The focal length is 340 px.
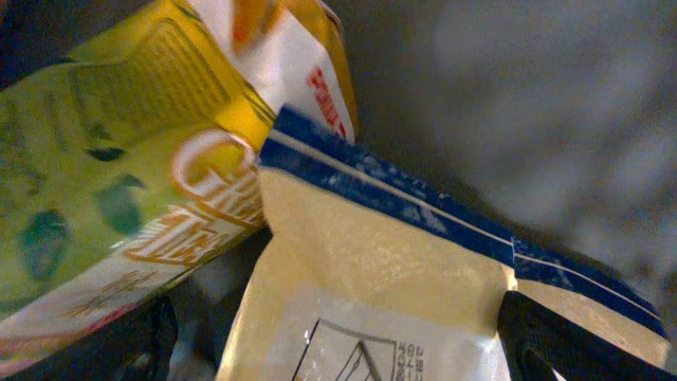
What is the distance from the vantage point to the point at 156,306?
8.7 centimetres

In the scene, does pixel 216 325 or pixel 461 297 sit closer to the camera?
pixel 461 297

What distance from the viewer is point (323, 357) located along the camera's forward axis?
0.09 meters

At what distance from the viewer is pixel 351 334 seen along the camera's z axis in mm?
86

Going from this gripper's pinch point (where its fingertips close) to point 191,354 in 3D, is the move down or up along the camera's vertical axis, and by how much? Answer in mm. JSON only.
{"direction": "down", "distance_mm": 24}

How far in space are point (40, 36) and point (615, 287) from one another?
0.645ft

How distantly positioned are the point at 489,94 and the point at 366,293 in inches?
2.81

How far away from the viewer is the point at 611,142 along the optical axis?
0.351ft

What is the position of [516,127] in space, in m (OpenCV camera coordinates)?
(0.056, -0.020, 0.108)

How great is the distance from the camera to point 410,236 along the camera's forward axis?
0.09m

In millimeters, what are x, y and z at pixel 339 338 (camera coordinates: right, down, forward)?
(0, 37, 86)

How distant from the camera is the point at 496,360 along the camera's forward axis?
9.7cm

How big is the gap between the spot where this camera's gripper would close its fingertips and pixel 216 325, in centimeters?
5.0

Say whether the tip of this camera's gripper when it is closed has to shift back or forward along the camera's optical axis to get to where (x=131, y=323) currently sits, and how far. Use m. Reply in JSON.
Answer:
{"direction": "back", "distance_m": 0.017}

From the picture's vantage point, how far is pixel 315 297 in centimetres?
8.5

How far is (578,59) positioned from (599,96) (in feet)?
0.04

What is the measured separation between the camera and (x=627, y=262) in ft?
0.37

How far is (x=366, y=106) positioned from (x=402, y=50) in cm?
2.0

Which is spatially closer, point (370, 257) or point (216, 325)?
point (370, 257)

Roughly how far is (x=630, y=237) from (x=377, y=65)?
10.0cm

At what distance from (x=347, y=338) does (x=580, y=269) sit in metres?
0.08

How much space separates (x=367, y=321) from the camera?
0.09 meters

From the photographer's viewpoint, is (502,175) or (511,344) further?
(502,175)

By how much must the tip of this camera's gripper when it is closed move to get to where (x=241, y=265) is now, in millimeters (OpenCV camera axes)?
(-32, -9, 19)

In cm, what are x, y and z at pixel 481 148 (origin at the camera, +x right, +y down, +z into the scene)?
(4.5, -1.4, 10.9)
